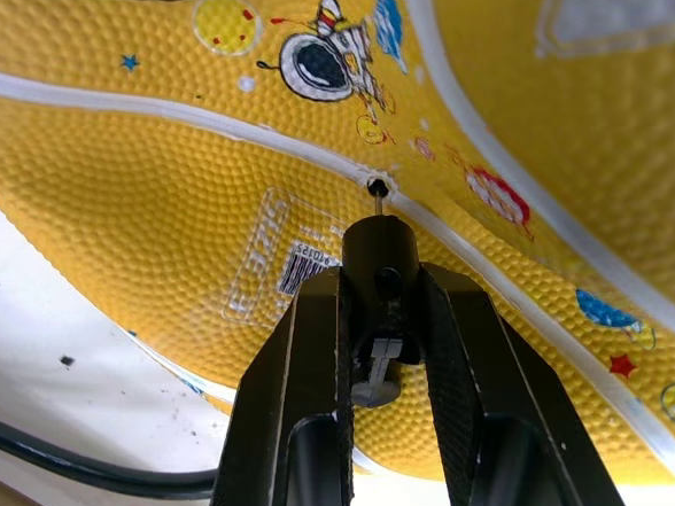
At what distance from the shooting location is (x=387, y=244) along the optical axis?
95mm

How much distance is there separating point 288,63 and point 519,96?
0.05 metres

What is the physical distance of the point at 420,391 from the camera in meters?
0.10

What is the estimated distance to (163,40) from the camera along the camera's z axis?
0.09 metres

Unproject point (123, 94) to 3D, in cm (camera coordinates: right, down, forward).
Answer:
(-4.7, -3.5, 9.8)

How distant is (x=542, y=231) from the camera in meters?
0.07

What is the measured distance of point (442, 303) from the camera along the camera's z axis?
8.0cm

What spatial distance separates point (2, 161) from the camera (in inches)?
3.73

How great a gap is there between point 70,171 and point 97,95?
0.02 metres

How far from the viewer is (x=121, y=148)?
0.10m

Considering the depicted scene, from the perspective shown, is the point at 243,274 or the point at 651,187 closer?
the point at 651,187

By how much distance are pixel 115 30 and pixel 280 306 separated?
7.0 cm

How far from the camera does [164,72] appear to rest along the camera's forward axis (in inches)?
3.85

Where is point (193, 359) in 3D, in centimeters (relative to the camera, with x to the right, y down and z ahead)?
(-3.4, 2.6, 10.8)

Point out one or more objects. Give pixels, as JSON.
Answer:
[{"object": "needle", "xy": [379, 203]}]

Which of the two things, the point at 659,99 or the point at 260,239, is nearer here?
the point at 659,99

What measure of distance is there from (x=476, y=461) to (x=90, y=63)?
0.338 feet

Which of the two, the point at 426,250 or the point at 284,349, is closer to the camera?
the point at 284,349
